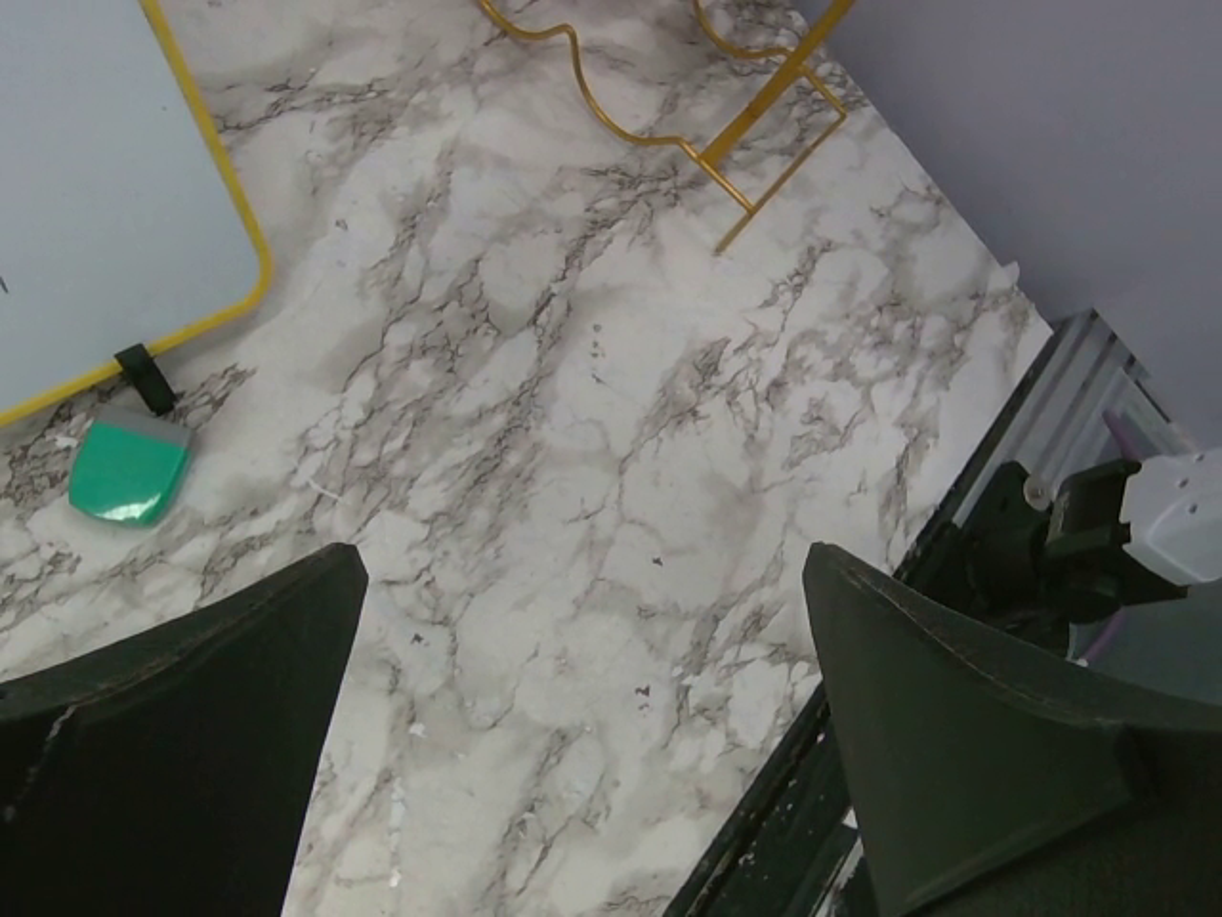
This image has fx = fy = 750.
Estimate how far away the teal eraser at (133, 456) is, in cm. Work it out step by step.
Physical size ≈ 5.2 cm
Opposite edges: (112, 520), (147, 415)
Apparent size = √((147 − 112)² + (520 − 415)²) = 111 px
Depth = focal length × physical size / apparent size = 750 × 5.2 / 111 = 35.1 cm
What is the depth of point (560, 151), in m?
0.514
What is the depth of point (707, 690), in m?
0.466
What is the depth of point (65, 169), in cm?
29.9
